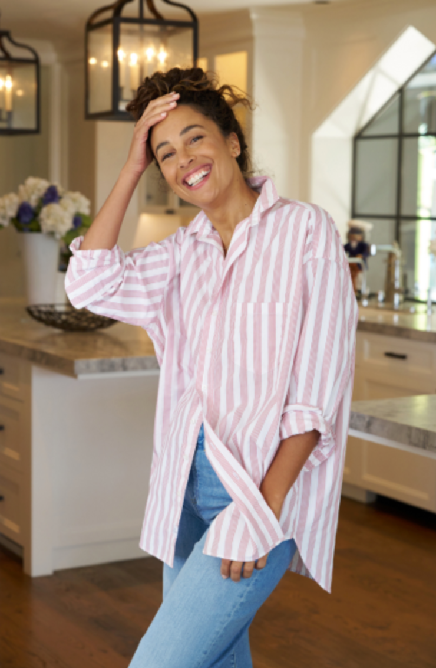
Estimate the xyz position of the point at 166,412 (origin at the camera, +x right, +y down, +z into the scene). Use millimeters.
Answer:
(-92, 139, 1526)

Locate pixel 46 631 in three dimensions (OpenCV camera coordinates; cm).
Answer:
(-54, 94, 272)

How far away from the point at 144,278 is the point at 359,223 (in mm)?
3451

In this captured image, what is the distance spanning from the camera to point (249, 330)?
1329 mm

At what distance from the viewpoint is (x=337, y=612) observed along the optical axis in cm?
291

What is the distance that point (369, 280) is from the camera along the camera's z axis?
208 inches

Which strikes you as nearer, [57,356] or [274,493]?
[274,493]

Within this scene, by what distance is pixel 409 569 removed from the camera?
3.33 metres

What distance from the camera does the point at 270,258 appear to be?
1.34 metres

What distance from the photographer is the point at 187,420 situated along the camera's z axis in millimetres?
1396

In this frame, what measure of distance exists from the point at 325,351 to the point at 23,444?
2.14m

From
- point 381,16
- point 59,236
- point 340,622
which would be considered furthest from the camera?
point 381,16

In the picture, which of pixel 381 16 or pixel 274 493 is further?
pixel 381 16

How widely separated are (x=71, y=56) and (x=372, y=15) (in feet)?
8.49

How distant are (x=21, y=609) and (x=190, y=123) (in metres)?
2.03

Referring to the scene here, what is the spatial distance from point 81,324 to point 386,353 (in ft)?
4.78

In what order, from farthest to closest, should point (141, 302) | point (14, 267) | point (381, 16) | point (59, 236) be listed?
1. point (14, 267)
2. point (381, 16)
3. point (59, 236)
4. point (141, 302)

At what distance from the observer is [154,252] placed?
1.53m

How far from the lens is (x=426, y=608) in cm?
296

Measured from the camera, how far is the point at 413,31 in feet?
15.2

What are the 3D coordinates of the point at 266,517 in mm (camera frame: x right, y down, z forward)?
(72, 274, 1284)

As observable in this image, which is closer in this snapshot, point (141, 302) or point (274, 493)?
point (274, 493)

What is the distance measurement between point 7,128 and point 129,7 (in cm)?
188
